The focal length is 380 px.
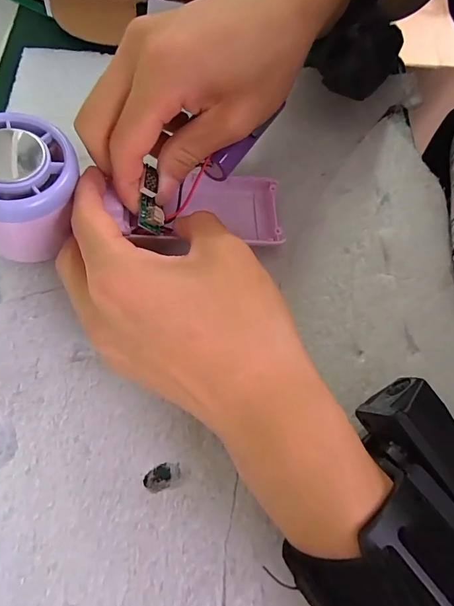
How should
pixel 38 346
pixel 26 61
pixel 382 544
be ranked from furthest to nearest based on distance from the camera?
pixel 26 61 > pixel 38 346 > pixel 382 544

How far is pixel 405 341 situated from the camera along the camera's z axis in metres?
0.209

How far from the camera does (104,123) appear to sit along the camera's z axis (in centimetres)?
16.1

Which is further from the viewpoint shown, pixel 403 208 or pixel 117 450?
pixel 403 208

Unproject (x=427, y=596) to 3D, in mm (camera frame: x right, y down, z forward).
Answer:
(56, 82, 118)

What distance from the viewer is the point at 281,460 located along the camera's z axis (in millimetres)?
132

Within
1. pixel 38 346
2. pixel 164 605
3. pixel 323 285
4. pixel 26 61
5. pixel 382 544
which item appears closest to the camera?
pixel 382 544

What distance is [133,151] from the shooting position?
16.1 centimetres

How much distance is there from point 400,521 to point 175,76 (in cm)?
17.5

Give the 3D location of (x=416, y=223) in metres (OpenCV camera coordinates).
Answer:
(0.112, -0.049, 0.229)

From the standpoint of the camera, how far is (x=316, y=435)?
131 millimetres

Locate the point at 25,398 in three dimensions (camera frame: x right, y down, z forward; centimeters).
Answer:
(-9.9, 4.6, 18.3)

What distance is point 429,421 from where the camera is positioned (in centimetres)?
16.4

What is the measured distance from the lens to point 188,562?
171 mm

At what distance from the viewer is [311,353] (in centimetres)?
20.4

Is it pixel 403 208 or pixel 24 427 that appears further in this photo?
pixel 403 208

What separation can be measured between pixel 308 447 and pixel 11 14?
0.362m

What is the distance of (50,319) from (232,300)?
110 millimetres

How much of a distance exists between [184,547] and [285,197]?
183 millimetres

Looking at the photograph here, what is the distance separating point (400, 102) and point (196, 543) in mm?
301

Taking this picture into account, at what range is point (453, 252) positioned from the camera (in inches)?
8.80

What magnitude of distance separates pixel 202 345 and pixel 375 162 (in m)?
0.181

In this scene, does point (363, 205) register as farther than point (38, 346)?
Yes
